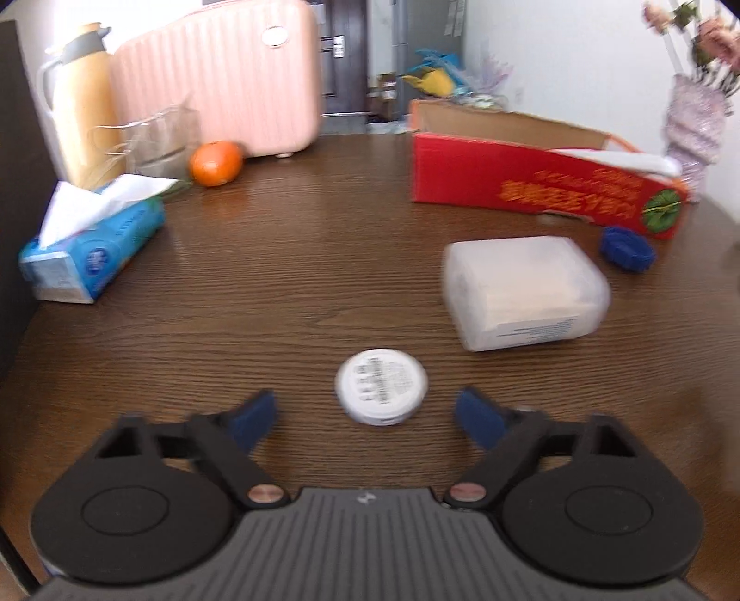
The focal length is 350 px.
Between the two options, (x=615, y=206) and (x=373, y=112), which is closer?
(x=615, y=206)

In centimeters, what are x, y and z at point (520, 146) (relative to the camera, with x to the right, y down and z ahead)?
(13.4, -14.2, 25.9)

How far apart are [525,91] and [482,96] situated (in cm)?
31.9

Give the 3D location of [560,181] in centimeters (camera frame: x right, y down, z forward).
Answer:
(18.1, -11.9, 27.4)

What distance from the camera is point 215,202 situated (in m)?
0.339

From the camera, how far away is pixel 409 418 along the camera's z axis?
0.508 ft

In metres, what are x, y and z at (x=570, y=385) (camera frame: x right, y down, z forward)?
(0.110, 0.042, 0.162)

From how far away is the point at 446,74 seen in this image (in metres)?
2.013

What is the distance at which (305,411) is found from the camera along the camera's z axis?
0.158 metres

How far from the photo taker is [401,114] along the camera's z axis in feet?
8.808

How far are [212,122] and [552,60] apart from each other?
4.928 ft

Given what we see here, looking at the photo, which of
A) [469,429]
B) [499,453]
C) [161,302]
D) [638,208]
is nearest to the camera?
[499,453]

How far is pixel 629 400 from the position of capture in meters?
0.150

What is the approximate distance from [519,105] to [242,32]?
1712 mm

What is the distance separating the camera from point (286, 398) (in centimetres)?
16.4

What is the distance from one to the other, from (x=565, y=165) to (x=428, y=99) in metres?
2.562

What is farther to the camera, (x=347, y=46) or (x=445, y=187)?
(x=347, y=46)

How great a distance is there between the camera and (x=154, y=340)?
19.1 centimetres

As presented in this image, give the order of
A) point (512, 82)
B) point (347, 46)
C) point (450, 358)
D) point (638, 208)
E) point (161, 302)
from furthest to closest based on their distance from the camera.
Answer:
point (347, 46)
point (512, 82)
point (638, 208)
point (161, 302)
point (450, 358)

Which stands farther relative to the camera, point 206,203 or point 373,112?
point 373,112

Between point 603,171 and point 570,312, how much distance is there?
0.659 feet

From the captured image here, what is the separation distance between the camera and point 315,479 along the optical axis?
133mm

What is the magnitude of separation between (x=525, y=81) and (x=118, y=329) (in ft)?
6.377
